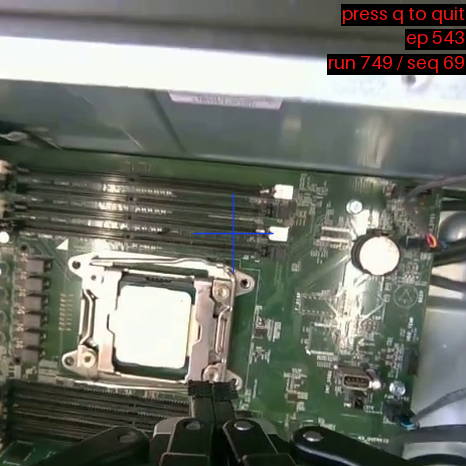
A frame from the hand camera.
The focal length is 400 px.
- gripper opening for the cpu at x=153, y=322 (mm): 45
